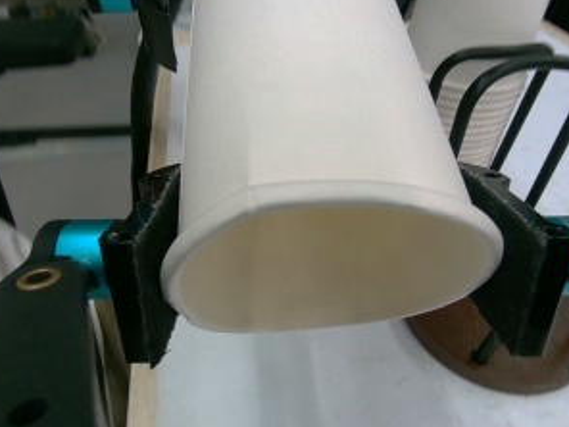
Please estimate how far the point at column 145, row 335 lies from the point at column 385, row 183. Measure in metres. 0.054
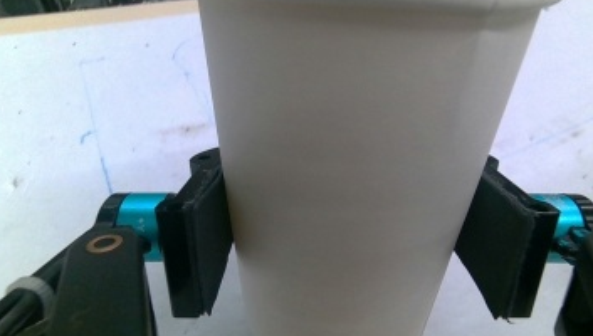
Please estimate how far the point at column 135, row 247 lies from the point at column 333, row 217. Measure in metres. 0.037
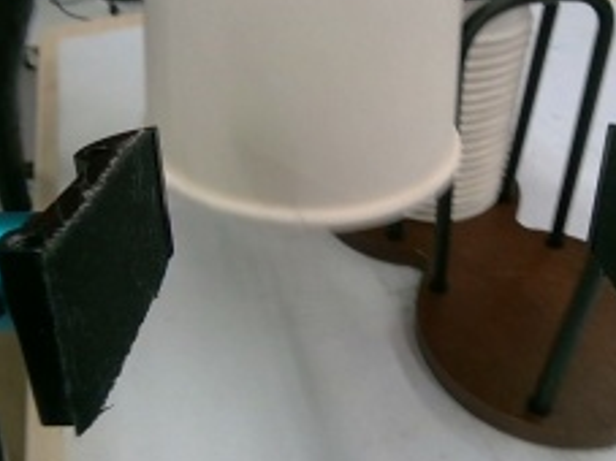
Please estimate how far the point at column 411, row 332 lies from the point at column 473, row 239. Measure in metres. 0.057
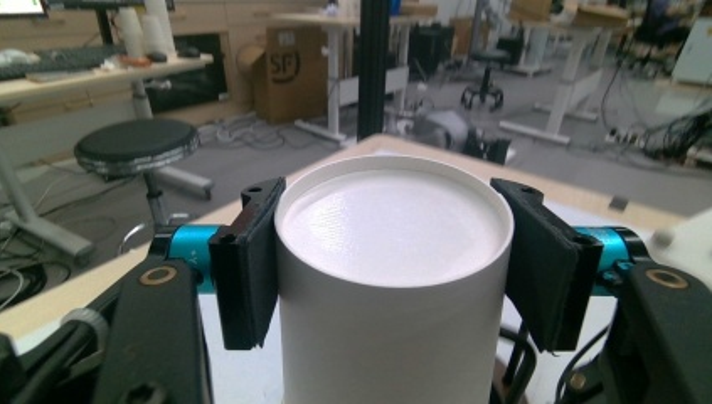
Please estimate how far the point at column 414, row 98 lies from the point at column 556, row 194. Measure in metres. 2.847
